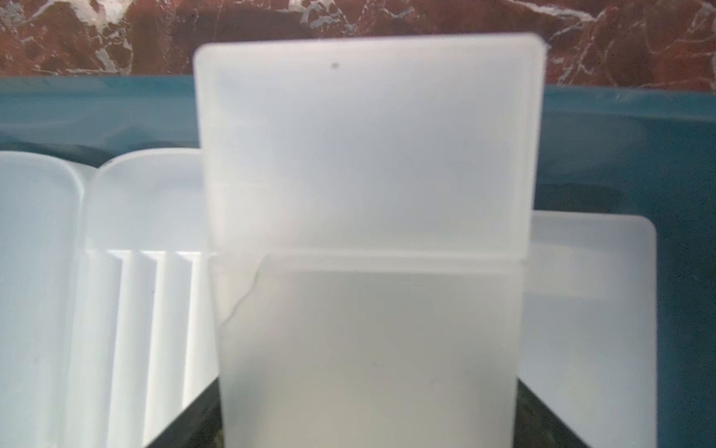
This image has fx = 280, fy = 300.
the spot at (x=63, y=214) distance to camera ... 4 inches
the spot at (x=202, y=309) distance to camera ... 4 inches
the spot at (x=152, y=248) distance to camera ... 4 inches
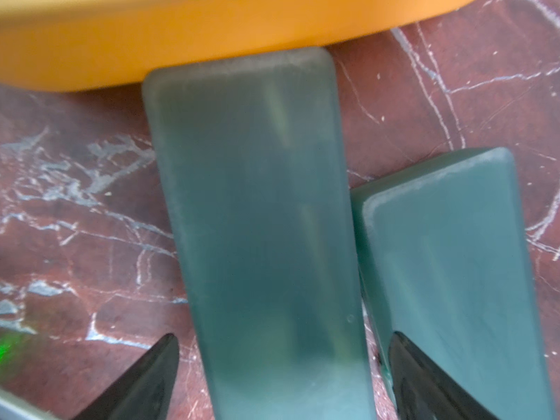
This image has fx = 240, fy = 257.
the spot at (x=159, y=92) distance to camera ... 3 inches
the spot at (x=249, y=51) distance to camera ... 3 inches
the spot at (x=431, y=365) distance to camera ... 3 inches
